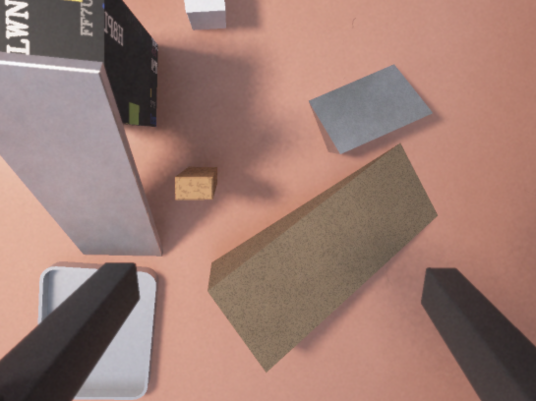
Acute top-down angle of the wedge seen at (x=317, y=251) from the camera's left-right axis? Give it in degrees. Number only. 32
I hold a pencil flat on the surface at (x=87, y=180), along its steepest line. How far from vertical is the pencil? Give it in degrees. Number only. 41
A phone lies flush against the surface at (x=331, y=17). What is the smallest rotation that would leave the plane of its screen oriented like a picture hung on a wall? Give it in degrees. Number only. 90
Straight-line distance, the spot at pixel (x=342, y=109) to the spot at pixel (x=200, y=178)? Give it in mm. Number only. 127
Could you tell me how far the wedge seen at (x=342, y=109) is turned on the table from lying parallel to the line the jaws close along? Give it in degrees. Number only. 24
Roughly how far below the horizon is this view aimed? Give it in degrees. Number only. 78
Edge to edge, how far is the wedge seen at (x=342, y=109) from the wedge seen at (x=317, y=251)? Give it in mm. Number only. 17
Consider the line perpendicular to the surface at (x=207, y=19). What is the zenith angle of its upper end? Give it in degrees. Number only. 90
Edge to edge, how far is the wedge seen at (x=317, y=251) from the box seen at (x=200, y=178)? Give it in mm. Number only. 52
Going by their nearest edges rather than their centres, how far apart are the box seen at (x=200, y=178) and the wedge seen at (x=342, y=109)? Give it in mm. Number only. 87
